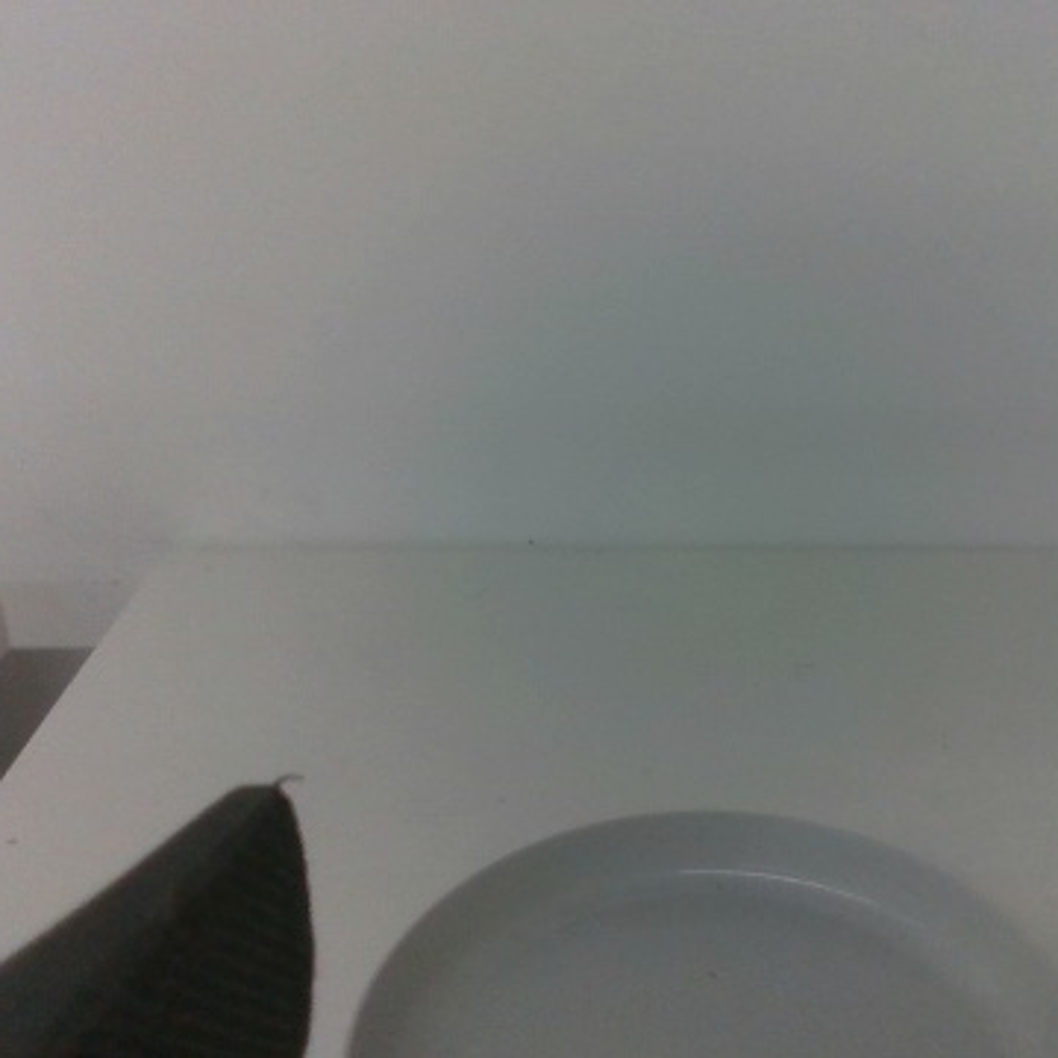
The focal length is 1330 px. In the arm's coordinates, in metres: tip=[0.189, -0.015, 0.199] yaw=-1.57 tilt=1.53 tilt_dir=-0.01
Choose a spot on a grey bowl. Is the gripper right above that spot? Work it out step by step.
Grey bowl: at (715, 941)
Spot straight below the gripper: below the image
Error right in the image ≈ 0.017 m
Error up in the image ≈ 0.207 m
Image right, in the arm's axes = (cos(yaw), sin(yaw)) = (cos(-1.57), sin(-1.57)) = (0.001, -1.000)
Image up, in the arm's axes = (-sin(yaw), cos(yaw)) = (1.000, 0.001)
Move = error right × image right + error up × image up = 0.017 × (0.001, -1.000) + 0.207 × (1.000, 0.001) = (0.207, -0.017) m
Goal = tip + move = (0.189, -0.015) + (0.207, -0.017) = (0.396, -0.032) m
Distance to move = √(0.207² + (-0.017)²) = 0.208 m
Lined up (within 0.02 m)? 0.208 ≥ 0.02, so no
